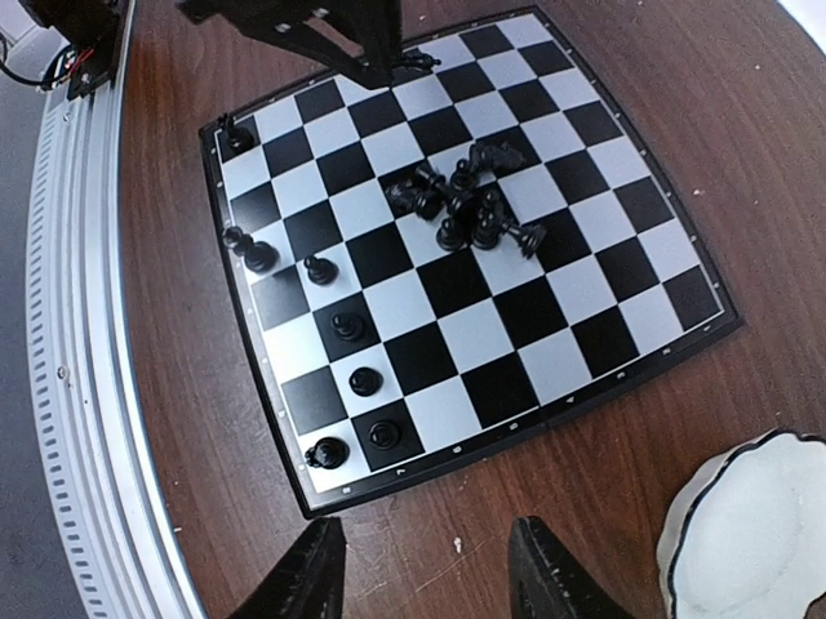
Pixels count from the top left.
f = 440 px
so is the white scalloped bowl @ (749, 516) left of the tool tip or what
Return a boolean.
false

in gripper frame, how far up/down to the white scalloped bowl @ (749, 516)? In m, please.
Shift 0.103 m down.

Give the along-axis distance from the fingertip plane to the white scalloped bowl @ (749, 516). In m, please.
Looks like 0.060 m.

